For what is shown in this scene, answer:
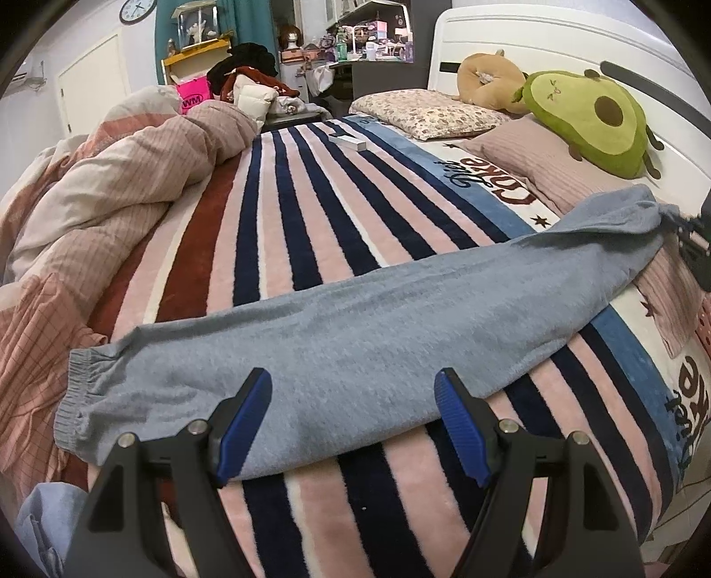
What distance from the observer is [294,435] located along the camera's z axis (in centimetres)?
15.2

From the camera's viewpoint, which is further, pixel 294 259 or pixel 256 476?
pixel 294 259

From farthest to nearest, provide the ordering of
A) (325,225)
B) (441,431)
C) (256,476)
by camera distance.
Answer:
1. (325,225)
2. (441,431)
3. (256,476)

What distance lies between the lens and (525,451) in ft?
0.18

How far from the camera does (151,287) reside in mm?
297

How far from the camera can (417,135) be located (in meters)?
0.64

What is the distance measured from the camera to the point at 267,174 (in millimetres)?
541

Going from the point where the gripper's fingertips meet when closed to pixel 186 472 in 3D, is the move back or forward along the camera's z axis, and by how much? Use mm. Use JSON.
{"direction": "back", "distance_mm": 80}

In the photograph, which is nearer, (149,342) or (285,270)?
(149,342)

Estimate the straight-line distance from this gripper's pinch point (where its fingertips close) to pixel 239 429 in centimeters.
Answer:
6.7

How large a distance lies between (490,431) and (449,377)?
35 millimetres

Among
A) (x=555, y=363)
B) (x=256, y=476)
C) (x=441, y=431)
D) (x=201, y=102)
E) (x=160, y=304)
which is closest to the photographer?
(x=256, y=476)

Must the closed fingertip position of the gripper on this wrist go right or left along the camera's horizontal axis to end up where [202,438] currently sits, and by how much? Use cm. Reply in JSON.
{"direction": "left", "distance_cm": 4.5}

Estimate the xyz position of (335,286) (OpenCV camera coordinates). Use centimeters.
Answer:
(-1.9, -1.2, 27.5)

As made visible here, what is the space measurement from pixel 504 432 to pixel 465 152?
0.69 metres

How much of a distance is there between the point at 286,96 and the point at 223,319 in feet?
5.59

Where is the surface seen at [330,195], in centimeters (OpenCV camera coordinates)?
(-3.9, -17.4, 43.6)

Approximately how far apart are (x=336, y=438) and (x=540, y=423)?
15.8 cm

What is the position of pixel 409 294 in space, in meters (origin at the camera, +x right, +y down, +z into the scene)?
(0.052, -0.004, 0.251)

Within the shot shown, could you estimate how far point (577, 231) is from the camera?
275 mm

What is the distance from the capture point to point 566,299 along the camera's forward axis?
205mm

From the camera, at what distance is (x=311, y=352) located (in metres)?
0.20

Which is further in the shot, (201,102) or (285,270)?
(201,102)

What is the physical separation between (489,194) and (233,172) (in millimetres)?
583

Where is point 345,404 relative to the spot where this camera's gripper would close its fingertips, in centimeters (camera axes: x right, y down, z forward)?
(-0.5, 3.2, 3.4)

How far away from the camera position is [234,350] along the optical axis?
21.1cm

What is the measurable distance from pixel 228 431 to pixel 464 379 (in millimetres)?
156
